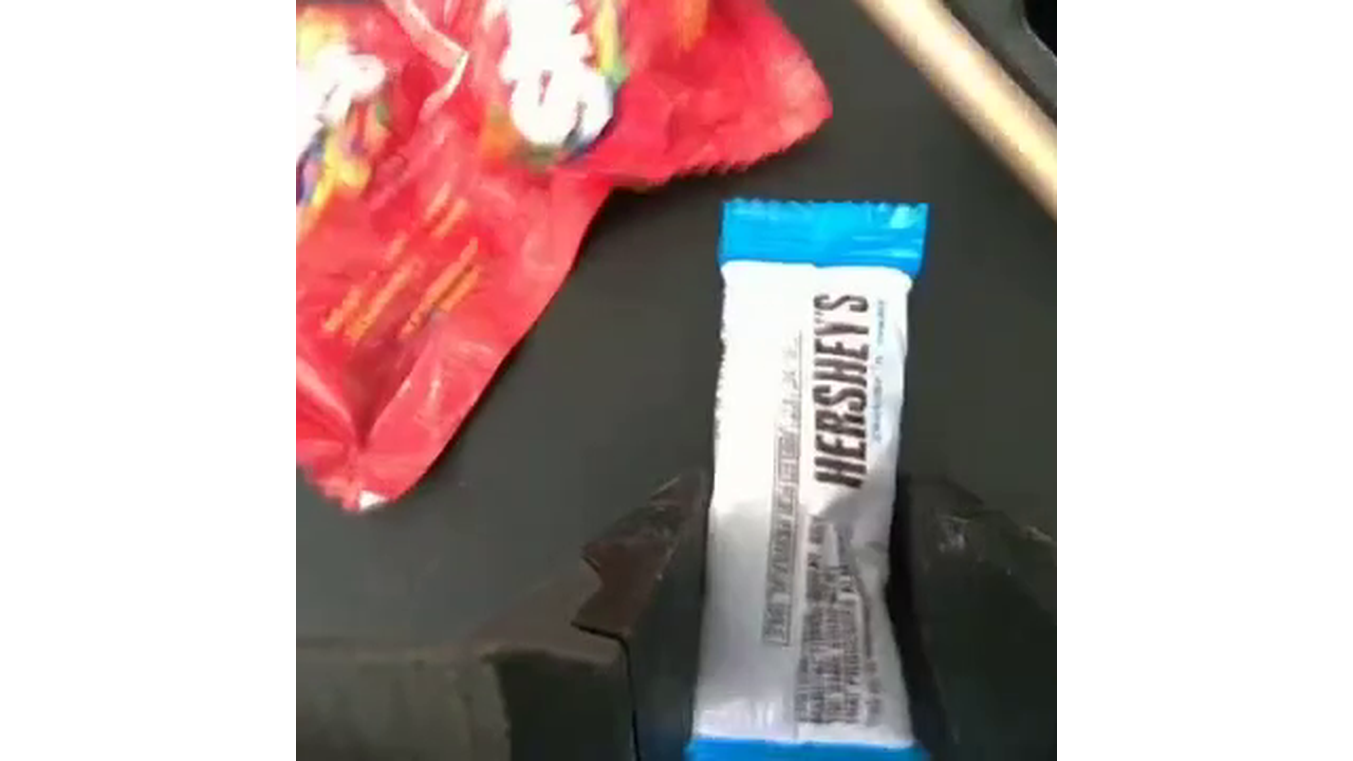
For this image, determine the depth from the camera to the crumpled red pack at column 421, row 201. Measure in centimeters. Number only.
11.8
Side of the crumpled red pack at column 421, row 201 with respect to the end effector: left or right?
left
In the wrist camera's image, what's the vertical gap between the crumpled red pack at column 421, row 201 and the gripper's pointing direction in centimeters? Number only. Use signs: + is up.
4.5
